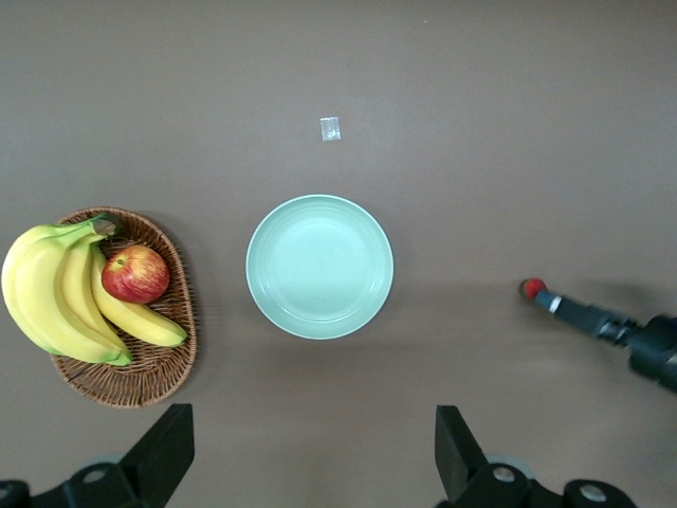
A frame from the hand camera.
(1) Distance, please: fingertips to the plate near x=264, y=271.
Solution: roughly 41.4 centimeters
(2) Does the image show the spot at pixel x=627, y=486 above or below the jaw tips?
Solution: below
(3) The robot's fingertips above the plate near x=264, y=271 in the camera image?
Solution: no
